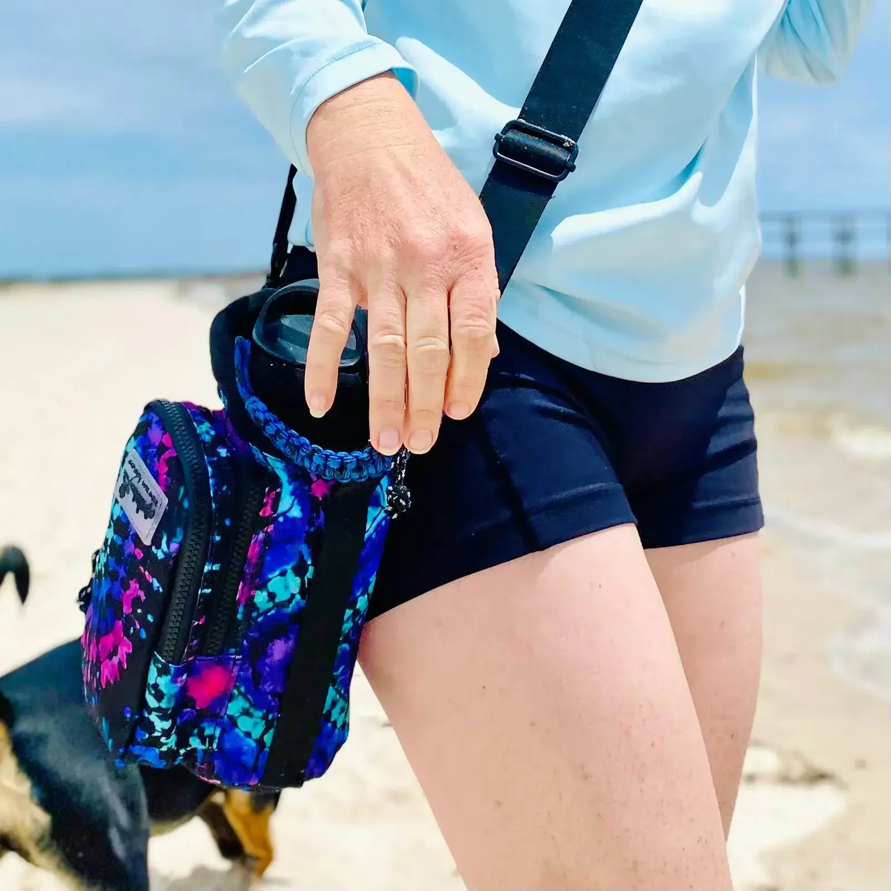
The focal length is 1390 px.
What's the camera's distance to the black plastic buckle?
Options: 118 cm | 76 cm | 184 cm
76 cm
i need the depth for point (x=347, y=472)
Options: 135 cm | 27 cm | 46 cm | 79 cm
79 cm
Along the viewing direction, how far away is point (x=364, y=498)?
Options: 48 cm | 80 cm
80 cm
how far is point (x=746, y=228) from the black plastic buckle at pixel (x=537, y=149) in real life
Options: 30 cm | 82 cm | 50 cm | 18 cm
18 cm
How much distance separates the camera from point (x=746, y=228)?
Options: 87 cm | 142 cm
87 cm
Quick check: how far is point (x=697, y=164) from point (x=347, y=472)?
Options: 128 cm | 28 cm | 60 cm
28 cm
